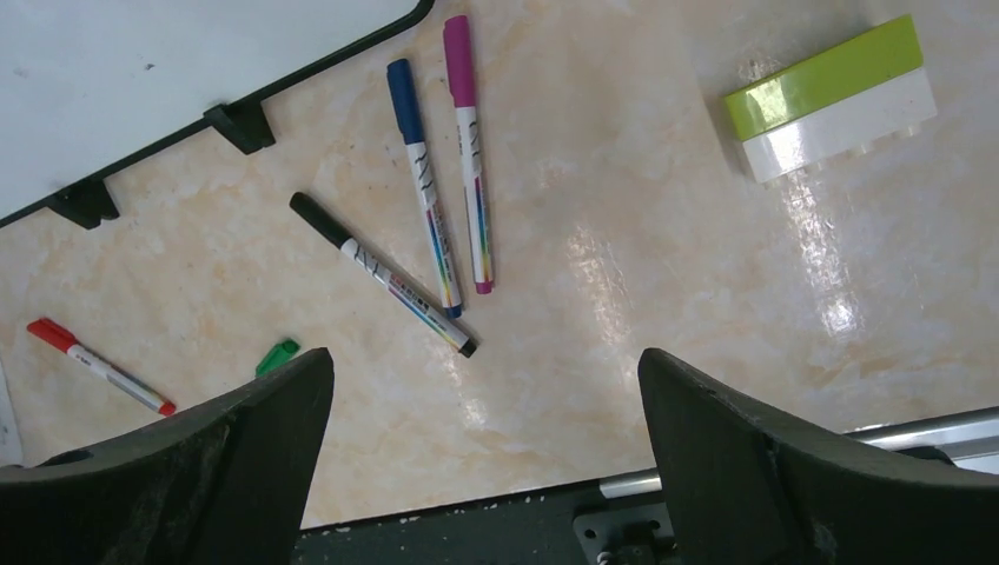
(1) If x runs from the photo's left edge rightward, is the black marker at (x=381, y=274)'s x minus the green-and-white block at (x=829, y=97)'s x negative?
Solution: Yes
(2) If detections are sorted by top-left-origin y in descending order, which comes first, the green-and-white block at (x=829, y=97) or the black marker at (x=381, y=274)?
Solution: The black marker
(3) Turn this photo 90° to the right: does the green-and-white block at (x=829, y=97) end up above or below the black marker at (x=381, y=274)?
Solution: Below
